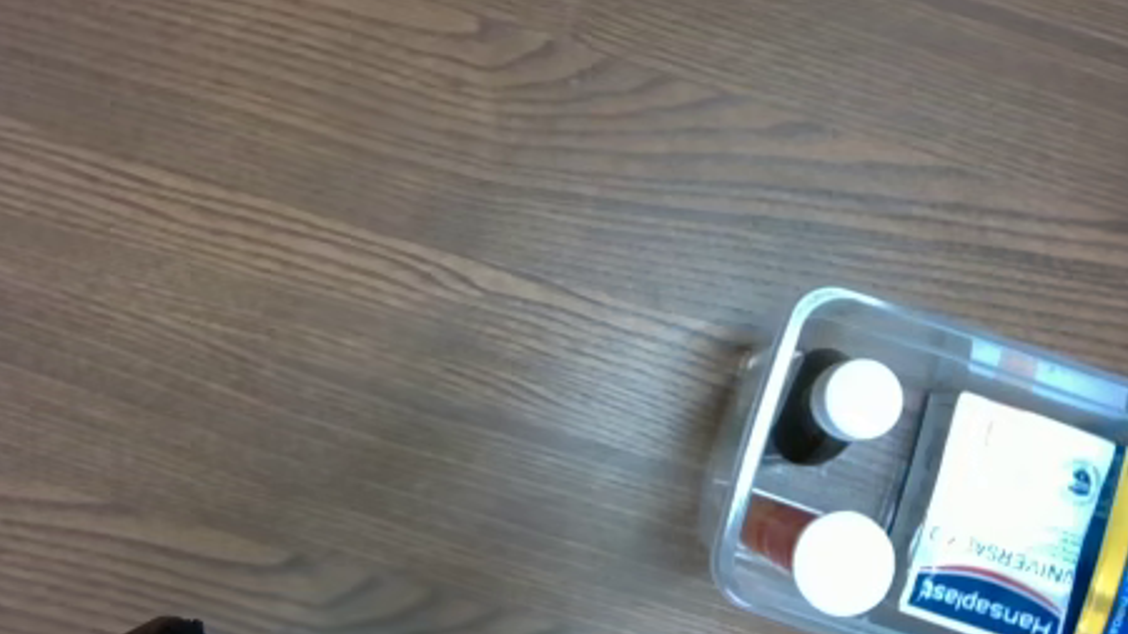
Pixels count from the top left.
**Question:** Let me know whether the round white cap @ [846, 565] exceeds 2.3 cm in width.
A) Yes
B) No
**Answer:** A

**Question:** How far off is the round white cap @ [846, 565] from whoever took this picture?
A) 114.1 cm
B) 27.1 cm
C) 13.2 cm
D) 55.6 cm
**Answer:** B

